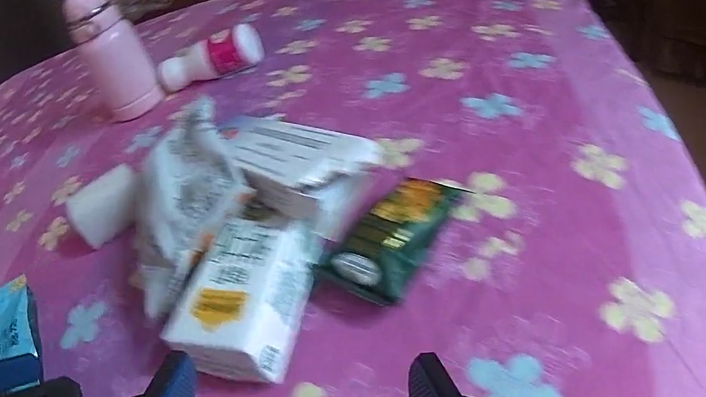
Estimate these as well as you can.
If columns are counted from the image's left edge, is the pink bottle located at column 118, row 62's column number minus the dark green snack packet located at column 387, row 243's negative or positive?
negative
Was the camera aimed too far right to have the pink bottle located at column 118, row 62 centred?
yes
If the gripper traveled in a straight line from the camera to each object, which trip would be shorter, the dark green snack packet located at column 387, row 243 or the pink bottle located at column 118, row 62?
the dark green snack packet
